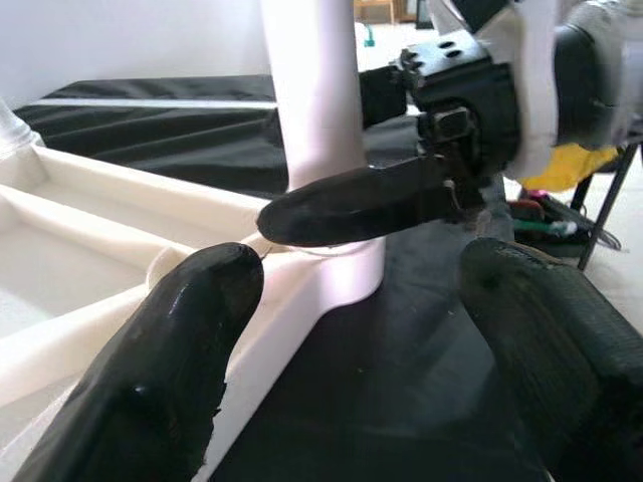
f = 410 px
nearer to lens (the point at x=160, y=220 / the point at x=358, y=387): The point at x=358, y=387.
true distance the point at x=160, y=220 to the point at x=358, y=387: 7 inches.
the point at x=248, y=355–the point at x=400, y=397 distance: 3 inches.
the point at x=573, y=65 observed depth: 6 inches.
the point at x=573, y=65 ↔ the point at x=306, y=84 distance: 4 inches.
